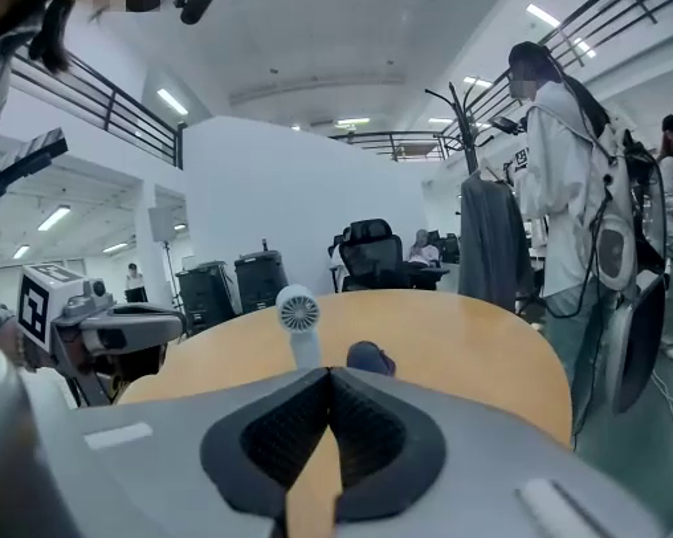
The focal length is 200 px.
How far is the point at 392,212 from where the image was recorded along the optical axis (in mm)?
2832

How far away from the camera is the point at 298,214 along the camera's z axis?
273.2 centimetres

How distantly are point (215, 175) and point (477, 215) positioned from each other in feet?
10.805

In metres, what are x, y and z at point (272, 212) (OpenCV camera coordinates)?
(-0.909, -0.801, 2.703)

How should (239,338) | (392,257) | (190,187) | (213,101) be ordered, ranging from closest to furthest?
(239,338) → (392,257) → (190,187) → (213,101)

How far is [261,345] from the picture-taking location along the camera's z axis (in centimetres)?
50.1

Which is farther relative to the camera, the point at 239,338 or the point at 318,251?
the point at 318,251

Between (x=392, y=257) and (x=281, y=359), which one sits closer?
(x=281, y=359)

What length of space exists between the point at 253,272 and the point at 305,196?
51.13 inches

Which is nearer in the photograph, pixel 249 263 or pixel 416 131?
pixel 249 263

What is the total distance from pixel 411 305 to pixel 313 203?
7.972 ft

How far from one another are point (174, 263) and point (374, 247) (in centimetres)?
485.8

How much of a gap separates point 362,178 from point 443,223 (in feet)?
10.629

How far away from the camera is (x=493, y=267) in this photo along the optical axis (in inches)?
26.54

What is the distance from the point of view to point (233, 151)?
8.497 feet

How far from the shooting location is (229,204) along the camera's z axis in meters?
2.651

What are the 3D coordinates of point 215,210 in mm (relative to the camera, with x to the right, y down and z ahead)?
(-1797, -883, 2641)

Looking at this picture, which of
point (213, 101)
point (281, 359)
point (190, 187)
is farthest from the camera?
point (213, 101)

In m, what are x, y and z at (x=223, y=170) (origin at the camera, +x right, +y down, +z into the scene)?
(-1.703, -1.497, 2.603)

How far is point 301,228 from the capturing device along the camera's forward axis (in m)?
2.749

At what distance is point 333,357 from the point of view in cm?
39.8

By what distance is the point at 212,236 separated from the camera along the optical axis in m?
2.665

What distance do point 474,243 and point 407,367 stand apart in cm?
65.3
